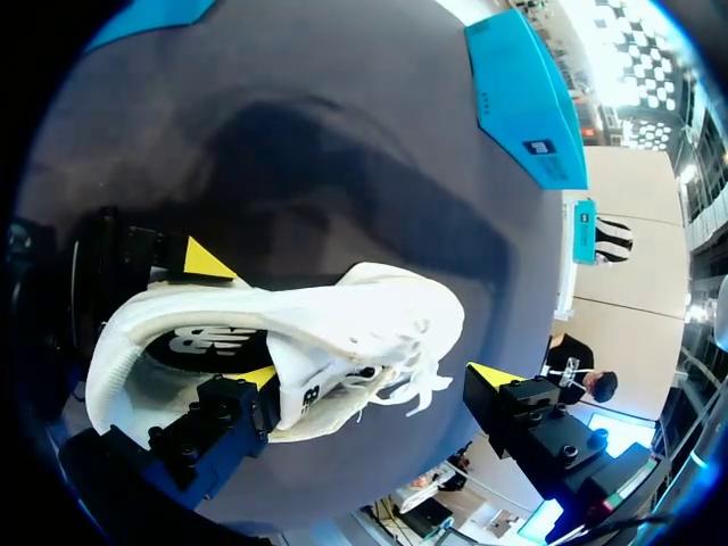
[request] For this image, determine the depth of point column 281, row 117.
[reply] 14.8 centimeters
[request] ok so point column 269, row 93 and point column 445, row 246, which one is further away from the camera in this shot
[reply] point column 445, row 246
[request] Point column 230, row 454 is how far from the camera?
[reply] 4.7 centimeters
